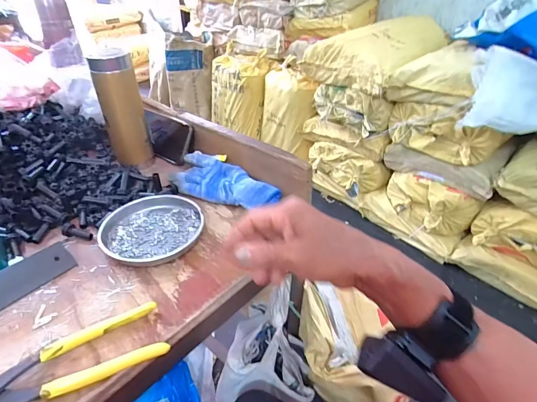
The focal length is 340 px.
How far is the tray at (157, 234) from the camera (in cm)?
45.2
